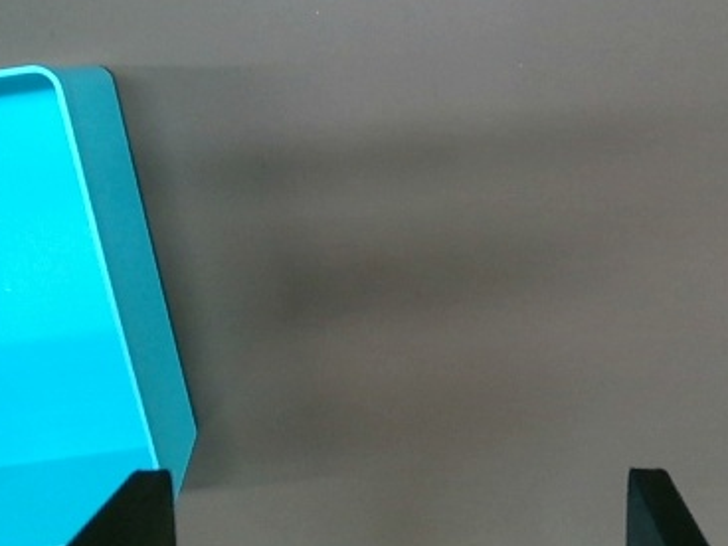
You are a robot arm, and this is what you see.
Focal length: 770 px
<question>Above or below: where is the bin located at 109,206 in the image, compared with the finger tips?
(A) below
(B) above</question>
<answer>(B) above</answer>
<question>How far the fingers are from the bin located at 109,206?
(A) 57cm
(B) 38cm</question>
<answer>(B) 38cm</answer>
